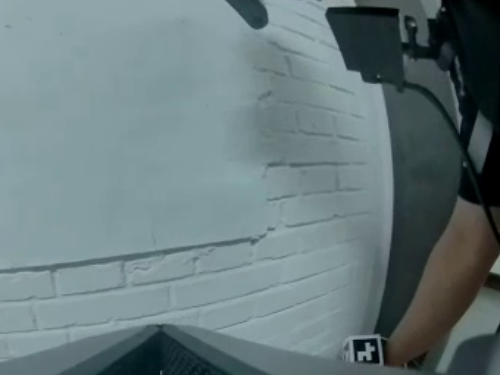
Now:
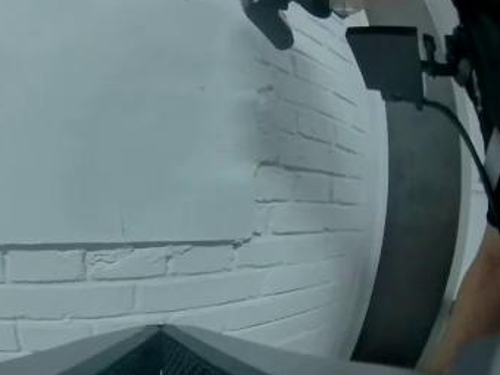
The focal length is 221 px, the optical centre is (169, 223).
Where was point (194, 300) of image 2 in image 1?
[221, 294]
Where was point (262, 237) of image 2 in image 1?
[276, 231]
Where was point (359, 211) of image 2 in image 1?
[366, 194]
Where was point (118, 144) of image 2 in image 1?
[141, 167]
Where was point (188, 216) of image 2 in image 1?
[209, 221]
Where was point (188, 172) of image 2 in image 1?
[205, 183]
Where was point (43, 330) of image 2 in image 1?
[92, 334]
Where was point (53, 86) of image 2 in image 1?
[77, 121]
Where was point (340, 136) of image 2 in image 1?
[340, 126]
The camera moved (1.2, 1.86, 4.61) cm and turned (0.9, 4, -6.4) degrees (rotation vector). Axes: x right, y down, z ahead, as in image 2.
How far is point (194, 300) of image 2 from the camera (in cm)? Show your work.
Same point in image 1: (221, 294)
Lens distortion: small
Without the rotation = (221, 294) rotated by (-0.9, -4, 6.4) degrees = (197, 301)
Parallax in x = 197 − 194 = 3 px, too small to triangulate
Depth ≈ 35.5 cm
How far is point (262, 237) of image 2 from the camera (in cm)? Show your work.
Same point in image 1: (276, 231)
Lens distortion: too large to triangulate
Depth ≈ 37.4 cm
